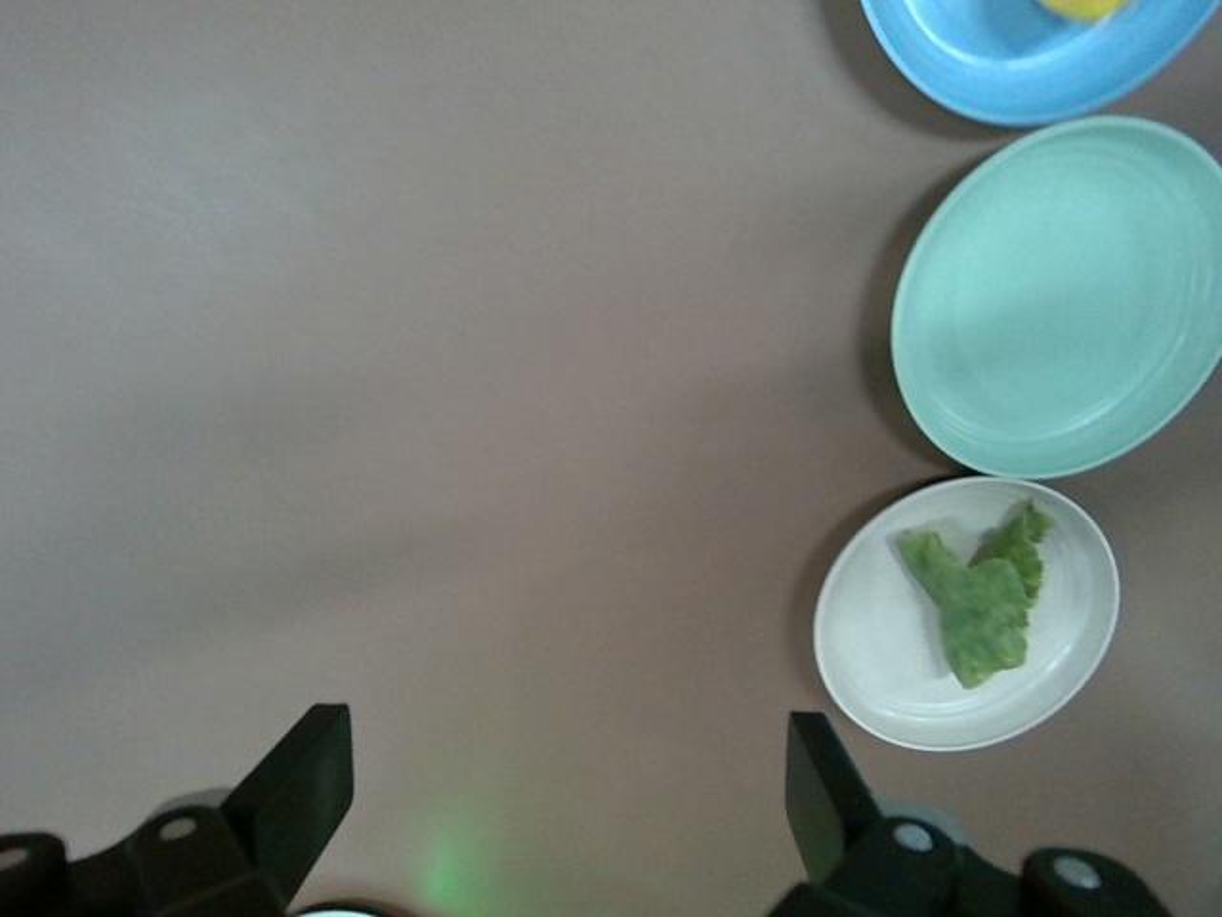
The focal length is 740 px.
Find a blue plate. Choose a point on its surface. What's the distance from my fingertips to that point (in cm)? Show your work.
Where the fingertips would meet: at (570, 746), depth ~ 16.4 cm
Blue plate: at (1058, 316), depth ~ 42.4 cm
Forward = object depth - fingertip depth = 42.4 - 16.4 = 26.0 cm
Right of the fingertips ~ 26.5 cm
Down from the fingertips ~ -14.9 cm
Straight-line distance = sqrt(forward**2 + right**2 + down**2) = sqrt(26.0**2 + 26.5**2 + (-14.9)**2) = 40.0 cm
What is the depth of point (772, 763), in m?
0.541
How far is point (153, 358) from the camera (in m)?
0.415
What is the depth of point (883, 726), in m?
0.501
